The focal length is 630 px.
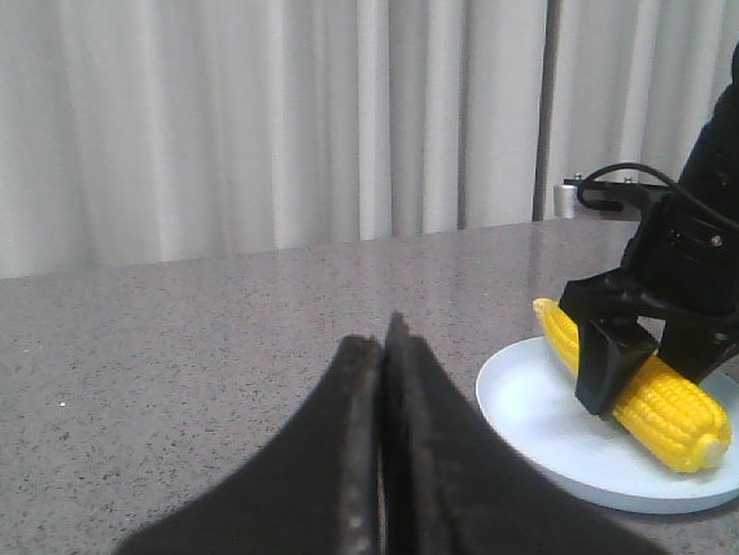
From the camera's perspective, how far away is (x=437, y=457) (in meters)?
0.070

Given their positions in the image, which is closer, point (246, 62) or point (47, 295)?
point (47, 295)

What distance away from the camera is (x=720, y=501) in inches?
13.95

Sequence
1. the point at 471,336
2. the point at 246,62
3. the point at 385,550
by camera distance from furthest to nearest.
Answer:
1. the point at 246,62
2. the point at 471,336
3. the point at 385,550

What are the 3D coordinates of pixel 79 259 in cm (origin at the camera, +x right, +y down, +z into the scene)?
(-32.8, -2.1, 73.5)

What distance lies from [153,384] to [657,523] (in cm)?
35.4

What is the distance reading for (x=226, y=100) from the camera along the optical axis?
0.717m

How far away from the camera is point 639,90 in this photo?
838 mm

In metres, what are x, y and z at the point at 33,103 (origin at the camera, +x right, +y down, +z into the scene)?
(-0.344, -0.179, 0.656)

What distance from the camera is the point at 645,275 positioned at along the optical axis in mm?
376

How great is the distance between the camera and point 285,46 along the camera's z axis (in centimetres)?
69.0

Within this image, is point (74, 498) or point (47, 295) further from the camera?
point (47, 295)

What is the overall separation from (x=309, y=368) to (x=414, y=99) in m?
0.406

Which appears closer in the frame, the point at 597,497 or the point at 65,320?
the point at 597,497

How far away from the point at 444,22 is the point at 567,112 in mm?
213

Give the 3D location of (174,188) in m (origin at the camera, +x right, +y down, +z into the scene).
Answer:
(-0.218, -0.100, 0.714)

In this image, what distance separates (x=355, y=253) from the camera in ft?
2.474

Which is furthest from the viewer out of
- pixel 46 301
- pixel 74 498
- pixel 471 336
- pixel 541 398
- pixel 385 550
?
pixel 46 301

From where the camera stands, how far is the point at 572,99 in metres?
0.821

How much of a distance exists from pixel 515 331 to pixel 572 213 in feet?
0.511

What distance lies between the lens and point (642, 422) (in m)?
0.389

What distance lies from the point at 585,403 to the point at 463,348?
135 mm
